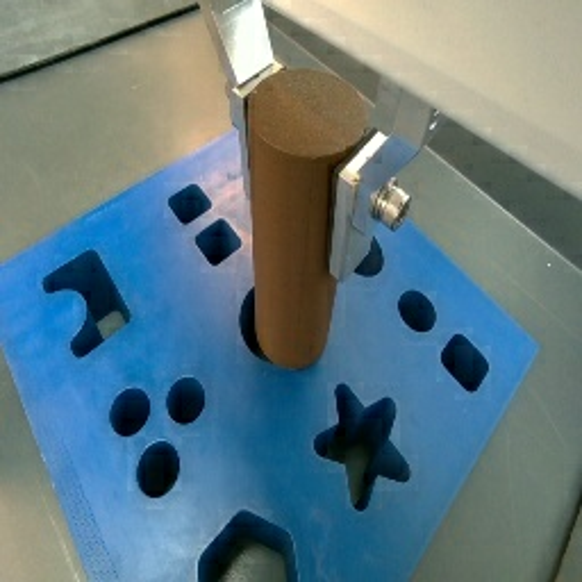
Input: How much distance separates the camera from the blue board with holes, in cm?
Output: About 16.5cm
